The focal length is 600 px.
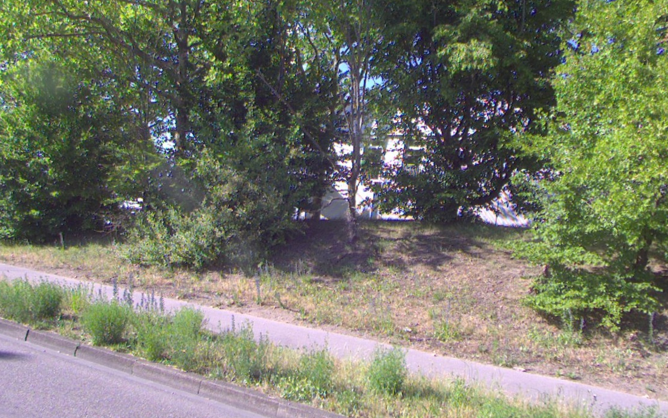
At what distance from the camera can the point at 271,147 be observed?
1559 centimetres

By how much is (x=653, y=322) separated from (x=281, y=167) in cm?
935

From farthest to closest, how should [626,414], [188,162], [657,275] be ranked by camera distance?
[188,162], [657,275], [626,414]

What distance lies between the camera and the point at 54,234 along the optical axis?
54.4ft

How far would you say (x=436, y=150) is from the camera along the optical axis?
1580 cm

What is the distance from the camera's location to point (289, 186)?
50.4 ft

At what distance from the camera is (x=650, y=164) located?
8.85 m

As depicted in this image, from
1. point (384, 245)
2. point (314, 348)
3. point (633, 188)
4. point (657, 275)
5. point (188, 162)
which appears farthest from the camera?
point (188, 162)

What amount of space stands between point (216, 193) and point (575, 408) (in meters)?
9.84

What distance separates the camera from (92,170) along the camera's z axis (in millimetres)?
16701

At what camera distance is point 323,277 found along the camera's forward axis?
12757mm

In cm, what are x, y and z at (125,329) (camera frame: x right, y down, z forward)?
(-260, 144, 724)

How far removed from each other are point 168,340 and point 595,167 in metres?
7.07

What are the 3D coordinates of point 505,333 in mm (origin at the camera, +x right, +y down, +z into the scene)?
(2845, 1997, 9897)

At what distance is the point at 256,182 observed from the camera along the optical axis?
14.8 m

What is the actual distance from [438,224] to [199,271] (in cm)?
623

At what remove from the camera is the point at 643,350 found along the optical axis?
30.1ft

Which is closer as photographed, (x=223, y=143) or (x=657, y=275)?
(x=657, y=275)

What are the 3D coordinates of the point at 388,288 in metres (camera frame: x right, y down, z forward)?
(1.09, 1.55, 12.01)

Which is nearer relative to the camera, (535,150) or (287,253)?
(535,150)

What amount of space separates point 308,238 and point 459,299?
16.5 feet

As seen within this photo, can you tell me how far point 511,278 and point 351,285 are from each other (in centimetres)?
322

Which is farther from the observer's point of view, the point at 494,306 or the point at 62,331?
the point at 494,306
